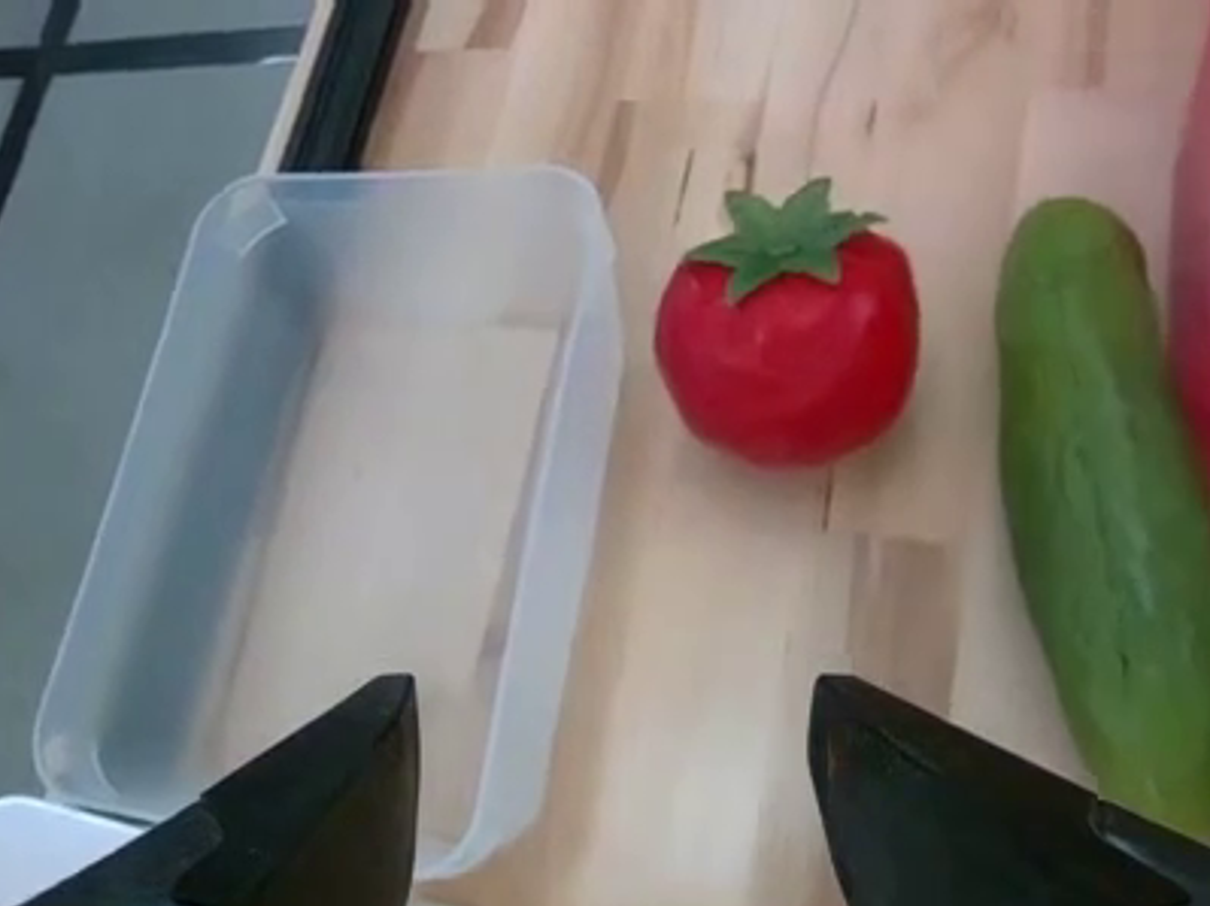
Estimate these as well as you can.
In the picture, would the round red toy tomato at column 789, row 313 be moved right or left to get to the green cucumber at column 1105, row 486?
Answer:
right
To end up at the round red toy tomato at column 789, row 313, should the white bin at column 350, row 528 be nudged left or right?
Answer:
right
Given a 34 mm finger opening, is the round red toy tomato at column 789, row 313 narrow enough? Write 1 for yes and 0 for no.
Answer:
0
